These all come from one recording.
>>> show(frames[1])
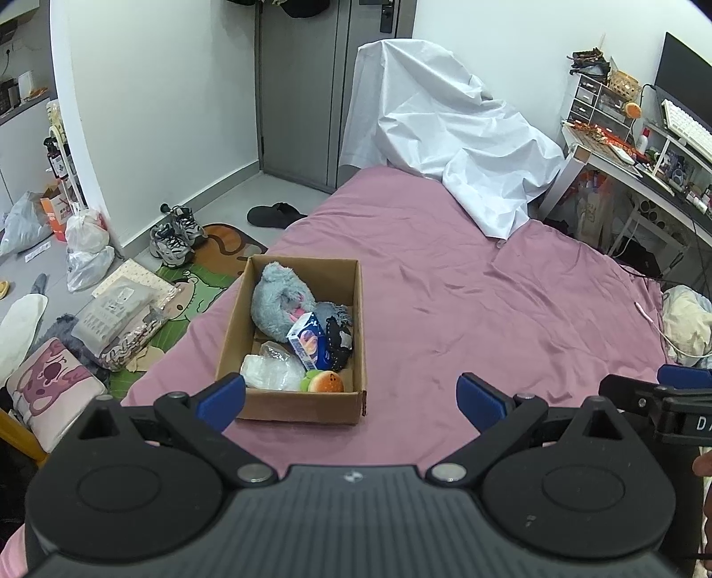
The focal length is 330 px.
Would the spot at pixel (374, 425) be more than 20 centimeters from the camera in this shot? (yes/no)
yes

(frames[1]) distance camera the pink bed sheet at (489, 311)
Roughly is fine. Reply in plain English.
Somewhere near 51 centimeters.

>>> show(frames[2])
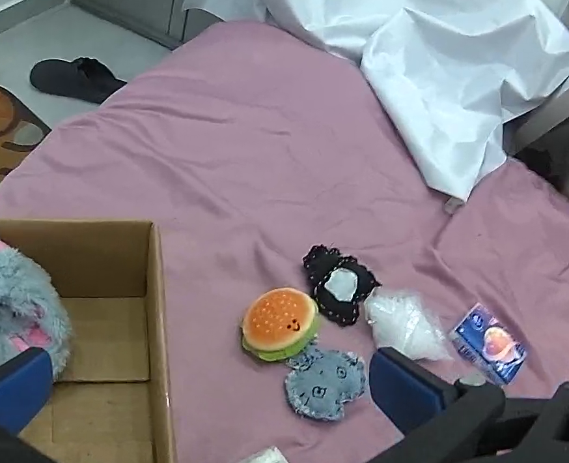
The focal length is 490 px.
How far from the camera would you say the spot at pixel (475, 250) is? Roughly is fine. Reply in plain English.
It's roughly 50 centimeters from the lens.

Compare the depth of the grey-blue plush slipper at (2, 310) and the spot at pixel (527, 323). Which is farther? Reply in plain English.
Farther: the spot at pixel (527, 323)

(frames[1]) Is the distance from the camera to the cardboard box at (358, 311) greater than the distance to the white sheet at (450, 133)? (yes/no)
no

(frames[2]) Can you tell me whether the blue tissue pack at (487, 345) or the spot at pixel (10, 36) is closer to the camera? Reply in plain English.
The blue tissue pack at (487, 345) is the nearer one.

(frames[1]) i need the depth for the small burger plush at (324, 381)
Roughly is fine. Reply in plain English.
Around 37 centimeters.

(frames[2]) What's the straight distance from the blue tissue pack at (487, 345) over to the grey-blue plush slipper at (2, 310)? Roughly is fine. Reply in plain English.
roughly 39 centimeters

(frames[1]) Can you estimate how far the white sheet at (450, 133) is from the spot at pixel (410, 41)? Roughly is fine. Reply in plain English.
Around 31 centimeters.

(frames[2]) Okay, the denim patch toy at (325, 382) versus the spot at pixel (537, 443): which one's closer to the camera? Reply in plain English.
The spot at pixel (537, 443) is the nearer one.

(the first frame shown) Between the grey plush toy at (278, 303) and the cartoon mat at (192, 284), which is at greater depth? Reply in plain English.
the cartoon mat

